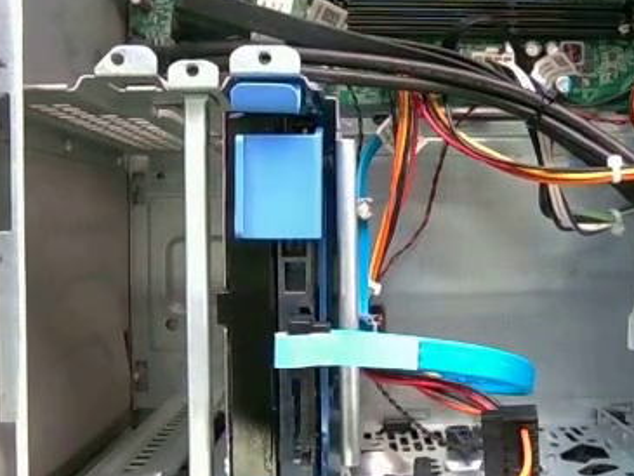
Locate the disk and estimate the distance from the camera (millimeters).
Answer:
[277,185], 173 millimeters

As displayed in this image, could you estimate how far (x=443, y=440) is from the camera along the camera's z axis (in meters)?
0.303

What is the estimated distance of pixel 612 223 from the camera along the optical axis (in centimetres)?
28.7

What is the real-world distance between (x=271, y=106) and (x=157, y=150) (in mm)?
170

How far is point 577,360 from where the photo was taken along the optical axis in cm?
32.4

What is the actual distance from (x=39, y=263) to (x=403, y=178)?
127 millimetres

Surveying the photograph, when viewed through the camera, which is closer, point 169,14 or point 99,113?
point 99,113

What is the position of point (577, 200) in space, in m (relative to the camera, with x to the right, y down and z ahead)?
(0.128, -0.018, 0.325)

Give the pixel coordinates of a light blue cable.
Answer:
(426, 360)

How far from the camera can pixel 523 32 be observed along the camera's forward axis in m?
0.302

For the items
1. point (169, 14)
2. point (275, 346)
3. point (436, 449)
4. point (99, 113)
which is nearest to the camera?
point (275, 346)

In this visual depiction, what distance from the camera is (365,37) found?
0.244m

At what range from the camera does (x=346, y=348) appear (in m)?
0.165

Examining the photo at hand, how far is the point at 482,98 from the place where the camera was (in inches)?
9.87

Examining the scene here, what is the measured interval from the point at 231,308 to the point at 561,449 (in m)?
0.181

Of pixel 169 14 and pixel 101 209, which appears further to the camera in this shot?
pixel 169 14

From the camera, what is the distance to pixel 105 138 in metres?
0.275

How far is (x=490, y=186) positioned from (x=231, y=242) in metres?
0.186

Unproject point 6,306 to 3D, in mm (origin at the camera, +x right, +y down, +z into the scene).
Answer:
(-72, 16, 167)
